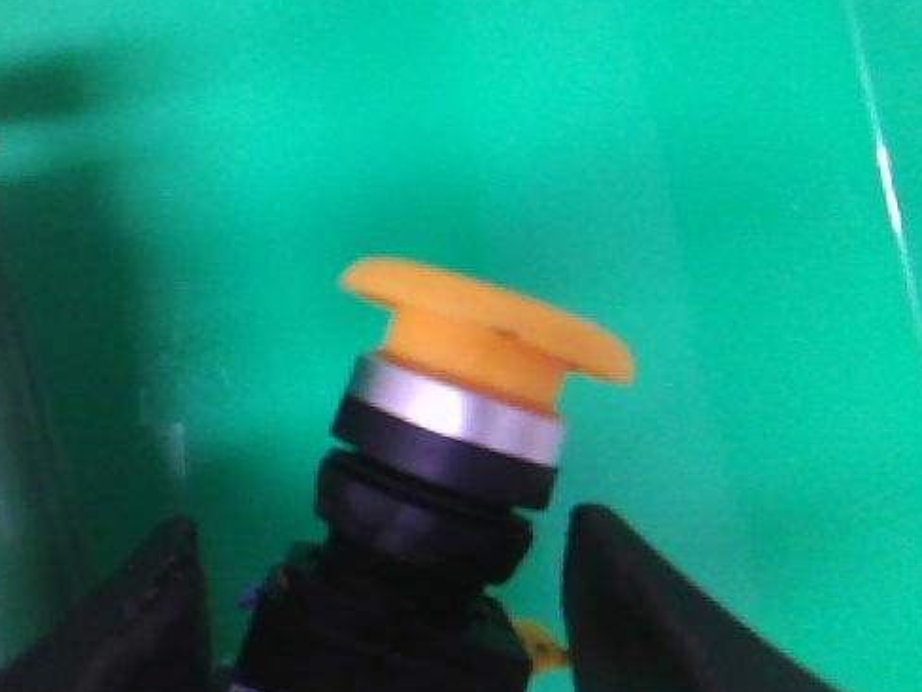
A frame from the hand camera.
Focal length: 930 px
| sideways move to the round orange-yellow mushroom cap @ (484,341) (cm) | 0.9 right |
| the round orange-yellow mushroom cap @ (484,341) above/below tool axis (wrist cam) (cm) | 3.2 up |
